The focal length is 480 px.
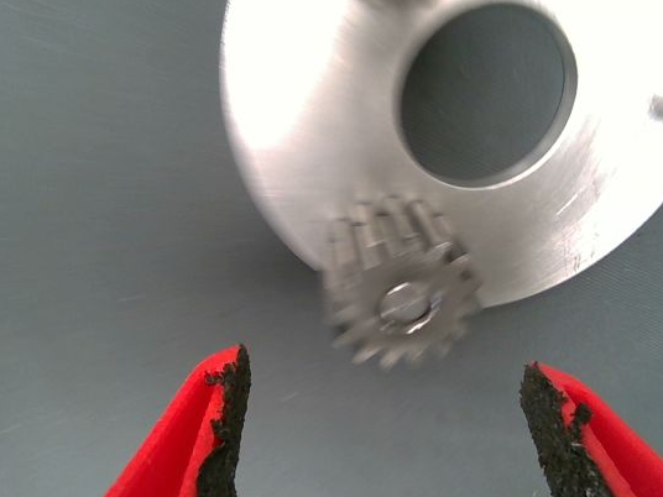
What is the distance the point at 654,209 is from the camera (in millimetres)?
139

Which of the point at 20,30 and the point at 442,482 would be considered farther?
the point at 442,482

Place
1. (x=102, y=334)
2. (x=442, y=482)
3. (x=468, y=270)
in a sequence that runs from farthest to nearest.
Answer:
(x=442, y=482), (x=102, y=334), (x=468, y=270)

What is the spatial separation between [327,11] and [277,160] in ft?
0.125

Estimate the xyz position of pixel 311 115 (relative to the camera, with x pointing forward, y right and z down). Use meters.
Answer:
(0.124, -0.005, -0.034)

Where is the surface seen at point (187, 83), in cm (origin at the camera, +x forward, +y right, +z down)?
(12.6, -3.7, -4.3)

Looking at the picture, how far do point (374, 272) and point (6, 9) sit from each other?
10.8 cm

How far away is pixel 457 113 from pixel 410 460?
142 millimetres

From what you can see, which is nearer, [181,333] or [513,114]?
[513,114]

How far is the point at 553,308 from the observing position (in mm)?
167

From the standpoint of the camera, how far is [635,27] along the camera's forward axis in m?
0.116

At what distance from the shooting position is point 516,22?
12.1cm

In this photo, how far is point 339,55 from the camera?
0.117 m

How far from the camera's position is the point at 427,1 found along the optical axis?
11.3cm

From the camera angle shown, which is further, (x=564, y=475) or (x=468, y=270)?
(x=468, y=270)

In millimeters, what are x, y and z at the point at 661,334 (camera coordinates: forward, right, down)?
(175, 123, 32)

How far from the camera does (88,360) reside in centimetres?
16.6

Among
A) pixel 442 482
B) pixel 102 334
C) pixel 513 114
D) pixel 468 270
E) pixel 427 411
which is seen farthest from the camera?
pixel 442 482

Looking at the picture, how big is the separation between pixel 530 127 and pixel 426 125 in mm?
30

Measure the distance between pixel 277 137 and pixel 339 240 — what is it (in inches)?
1.30

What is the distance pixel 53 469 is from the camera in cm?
18.8

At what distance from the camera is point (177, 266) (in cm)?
15.1

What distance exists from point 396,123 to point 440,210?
0.093 ft
